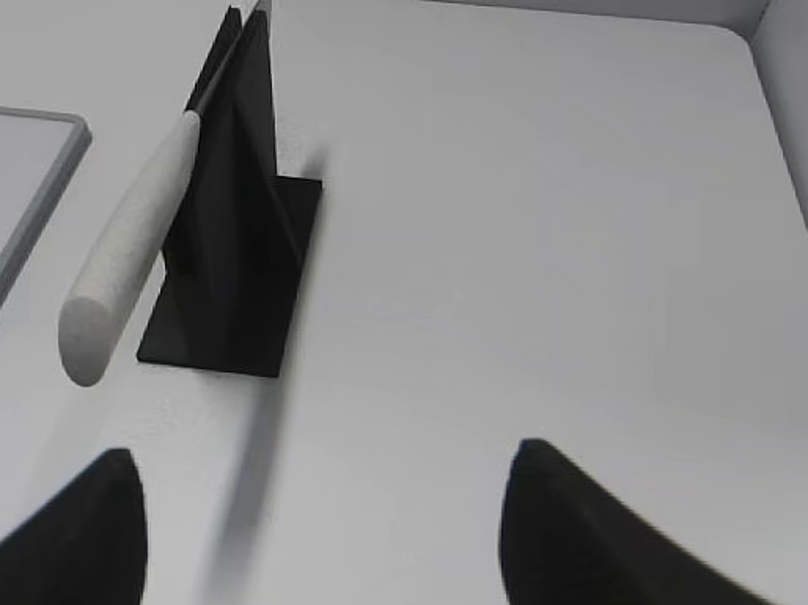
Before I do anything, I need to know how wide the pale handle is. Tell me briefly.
About 0.8 inches, judging by the image.
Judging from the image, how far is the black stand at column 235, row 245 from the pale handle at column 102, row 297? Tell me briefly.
Looks like 6.1 inches.
